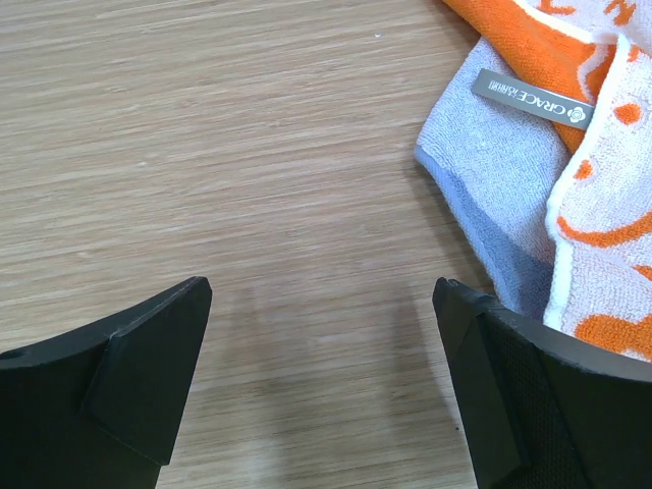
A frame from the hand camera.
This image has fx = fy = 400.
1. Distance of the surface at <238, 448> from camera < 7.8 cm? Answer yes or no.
No.
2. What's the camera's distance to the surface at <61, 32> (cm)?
Its depth is about 26.5 cm.
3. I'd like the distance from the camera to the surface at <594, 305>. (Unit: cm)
Roughly 15.2 cm from the viewpoint.
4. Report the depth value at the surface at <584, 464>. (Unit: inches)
Roughly 2.7 in.
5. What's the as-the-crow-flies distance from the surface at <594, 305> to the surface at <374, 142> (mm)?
Approximately 129 mm.
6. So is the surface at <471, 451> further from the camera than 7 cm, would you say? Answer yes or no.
Yes.
